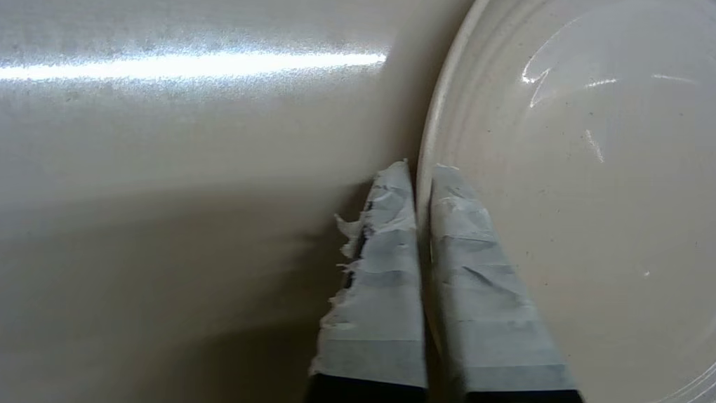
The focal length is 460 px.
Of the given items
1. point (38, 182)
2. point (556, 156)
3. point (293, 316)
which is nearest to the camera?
point (38, 182)

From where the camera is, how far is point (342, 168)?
13.7 cm

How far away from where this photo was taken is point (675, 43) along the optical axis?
0.552 ft

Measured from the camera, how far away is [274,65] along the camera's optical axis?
0.128 m

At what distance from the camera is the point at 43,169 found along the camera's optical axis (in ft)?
0.369

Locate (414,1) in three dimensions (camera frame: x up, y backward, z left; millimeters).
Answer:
(61, -139, -17)

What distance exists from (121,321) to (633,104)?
0.186 meters

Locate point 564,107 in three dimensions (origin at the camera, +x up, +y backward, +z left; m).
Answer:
(0.035, -0.163, -0.075)

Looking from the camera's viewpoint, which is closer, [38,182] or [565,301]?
[38,182]

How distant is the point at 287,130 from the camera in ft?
0.429

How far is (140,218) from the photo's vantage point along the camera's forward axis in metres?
0.120

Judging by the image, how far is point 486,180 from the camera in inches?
6.19

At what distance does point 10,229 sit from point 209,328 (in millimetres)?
53

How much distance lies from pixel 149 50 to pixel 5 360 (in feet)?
0.275

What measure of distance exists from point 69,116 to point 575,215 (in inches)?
6.47

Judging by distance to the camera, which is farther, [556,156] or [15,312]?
[556,156]

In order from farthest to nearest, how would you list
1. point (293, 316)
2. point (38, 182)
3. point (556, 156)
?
point (556, 156) > point (293, 316) > point (38, 182)

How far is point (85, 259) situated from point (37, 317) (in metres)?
0.018

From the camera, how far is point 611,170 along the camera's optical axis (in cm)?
16.9

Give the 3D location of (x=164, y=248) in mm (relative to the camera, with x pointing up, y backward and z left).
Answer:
(-13, -123, 51)

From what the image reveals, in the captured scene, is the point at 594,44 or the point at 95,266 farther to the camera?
the point at 594,44

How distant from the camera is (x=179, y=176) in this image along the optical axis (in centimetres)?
12.2

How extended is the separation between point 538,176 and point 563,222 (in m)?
0.021
